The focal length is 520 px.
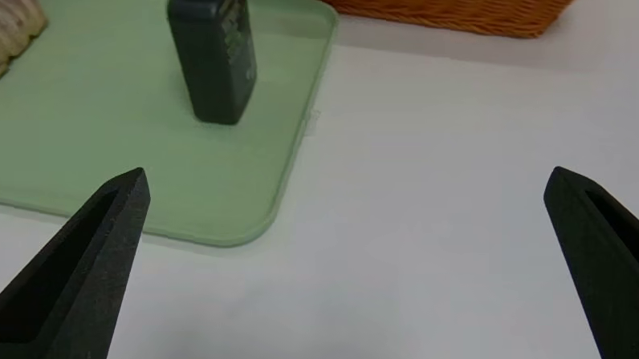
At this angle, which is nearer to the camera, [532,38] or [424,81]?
[424,81]

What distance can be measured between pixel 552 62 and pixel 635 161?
11.5 centimetres

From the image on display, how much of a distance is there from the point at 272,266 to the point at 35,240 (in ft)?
0.528

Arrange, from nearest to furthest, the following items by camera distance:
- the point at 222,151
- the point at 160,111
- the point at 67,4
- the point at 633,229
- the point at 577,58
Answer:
the point at 633,229 → the point at 222,151 → the point at 160,111 → the point at 577,58 → the point at 67,4

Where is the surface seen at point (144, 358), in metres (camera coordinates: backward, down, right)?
(-0.289, 0.103, -0.100)

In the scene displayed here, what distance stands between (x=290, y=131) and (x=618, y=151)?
9.49 inches

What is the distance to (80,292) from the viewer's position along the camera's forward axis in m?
0.080

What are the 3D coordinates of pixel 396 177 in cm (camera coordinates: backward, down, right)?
(-37.2, -0.1, 5.4)

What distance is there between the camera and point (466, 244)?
33.8cm

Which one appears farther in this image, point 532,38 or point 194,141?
point 532,38

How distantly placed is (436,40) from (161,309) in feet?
1.068

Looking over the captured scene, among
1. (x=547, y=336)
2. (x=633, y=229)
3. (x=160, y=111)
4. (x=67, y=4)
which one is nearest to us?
(x=633, y=229)

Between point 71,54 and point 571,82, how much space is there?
1.396 feet

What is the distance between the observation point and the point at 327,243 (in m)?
0.338

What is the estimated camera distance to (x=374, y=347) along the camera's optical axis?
294 mm

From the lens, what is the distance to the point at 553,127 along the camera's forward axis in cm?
40.2

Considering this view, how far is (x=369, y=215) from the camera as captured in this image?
13.85 inches

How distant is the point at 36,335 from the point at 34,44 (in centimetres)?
46.4

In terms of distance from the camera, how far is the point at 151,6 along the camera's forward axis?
0.496 metres

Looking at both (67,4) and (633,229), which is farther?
(67,4)

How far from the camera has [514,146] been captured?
0.391 metres

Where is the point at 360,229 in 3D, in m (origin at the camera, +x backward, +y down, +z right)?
(-0.344, 0.033, 0.026)

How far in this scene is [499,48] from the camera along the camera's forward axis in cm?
46.3
